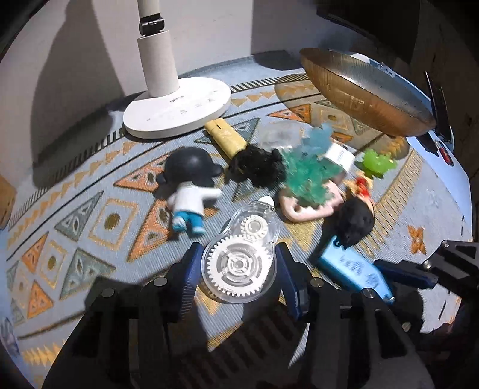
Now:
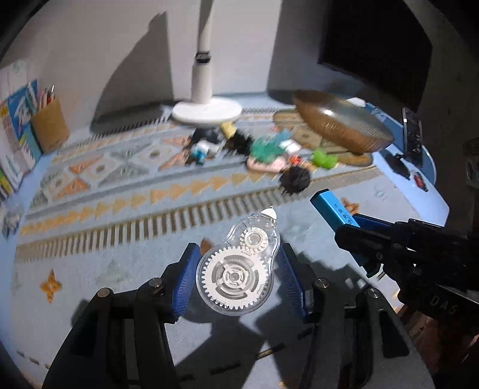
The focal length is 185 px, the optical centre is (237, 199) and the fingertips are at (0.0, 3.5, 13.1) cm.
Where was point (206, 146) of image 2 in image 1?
[197, 197]
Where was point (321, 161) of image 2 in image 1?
[377, 168]
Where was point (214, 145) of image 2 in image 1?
[211, 189]
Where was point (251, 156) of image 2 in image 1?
[287, 193]
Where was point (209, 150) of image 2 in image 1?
[205, 199]
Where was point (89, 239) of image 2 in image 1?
out of view
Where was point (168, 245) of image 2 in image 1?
out of view
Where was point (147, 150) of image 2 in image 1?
[99, 214]
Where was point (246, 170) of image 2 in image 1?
[283, 225]
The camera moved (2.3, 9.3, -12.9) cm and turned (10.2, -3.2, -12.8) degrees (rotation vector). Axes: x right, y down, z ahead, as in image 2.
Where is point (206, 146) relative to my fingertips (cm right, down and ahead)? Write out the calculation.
Match in image 1: (197, 197)
Lens distortion: small
With the camera's turn undone = (197, 197) rotated by (-10.2, 3.2, 12.8) degrees = (205, 222)
Shift in y = 222 - 146 = 76 px
Pixels from centre = 222 - 199 = 23 px
Depth = (focal length * move down - pixels from centre * move ahead) / shift = (185 * 9.3 - 23 * (-12.9)) / 76 = (1720.5 - (-296.7)) / 76 = 2017.2 / 76 = 26.5 cm
Right of the camera ~ -4.6 cm
Down from the camera ~ -8.0 cm
From the fingertips = (right, down, depth) - fingertips = (-4.6, -8.0, 26.5) - (0.0, 3.5, 13.1) = (-4.6, -11.5, 13.4) cm
Is that point where the fingertips would close? no
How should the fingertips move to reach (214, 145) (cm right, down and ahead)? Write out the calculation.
Match in image 1: (211, 189)
Lens distortion: small
With the camera's turn undone = (211, 189) rotated by (-10.2, 3.2, 12.8) degrees = (221, 217)
Shift in y = 217 - 145 = 72 px
Pixels from centre = 217 - 199 = 18 px
Depth = (focal length * move down - pixels from centre * move ahead) / shift = (185 * 9.3 - 18 * (-12.9)) / 72 = (1720.5 - (-232.2)) / 72 = 1952.7 / 72 = 27.1 cm
Right of the camera ~ -3.5 cm
Down from the camera ~ -8.3 cm
From the fingertips = (right, down, depth) - fingertips = (-3.5, -8.3, 27.1) - (0.0, 3.5, 13.1) = (-3.5, -11.8, 14.0) cm
Is that point where the fingertips would close? no
